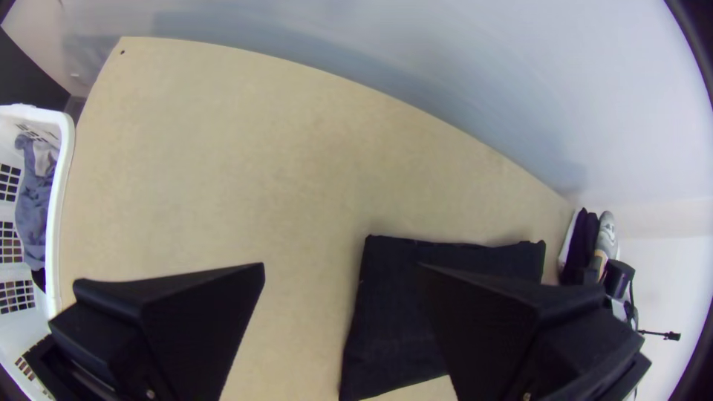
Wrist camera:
depth offset the spot at pixel (456,65) relative to the spot at pixel (359,101):
0.061 m
the spot at pixel (311,353) camera depth:
0.254 m
the spot at pixel (258,36) depth (from camera):
0.360 m
measured depth of the spot at pixel (410,93):
0.459 m
distance from camera to the spot at pixel (408,87):
0.445 m
